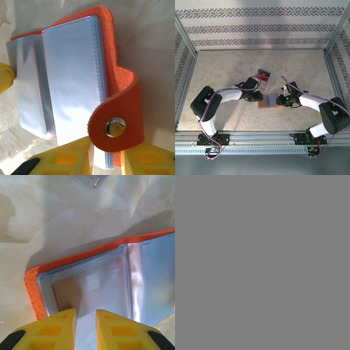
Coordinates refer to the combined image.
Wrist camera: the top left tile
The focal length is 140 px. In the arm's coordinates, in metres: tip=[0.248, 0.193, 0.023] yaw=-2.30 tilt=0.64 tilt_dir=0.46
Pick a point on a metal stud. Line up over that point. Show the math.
Metal stud: pixel (115, 128)
Going straight down, the gripper lands at: (107, 143)
Gap right in the image ≈ 0.018 m
Gap up in the image ≈ 0.025 m
Image right, in the arm's axes = (cos(yaw), sin(yaw)) = (cos(-2.30), sin(-2.30)) = (-0.666, -0.746)
Image up, in the arm's axes = (-sin(yaw), cos(yaw)) = (0.746, -0.666)
Move = gap right * image right + gap up * image up = 0.018 * (-0.666, -0.746) + 0.025 * (0.746, -0.666) = (0.007, -0.030) m
New position = tip + move = (0.248, 0.193) + (0.007, -0.030) = (0.255, 0.163) m
Length of the move = sqrt(0.007^2 + (-0.030)^2) = 0.031 m
Lined up already (within 0.02 m)? 0.031 >= 0.02, so no
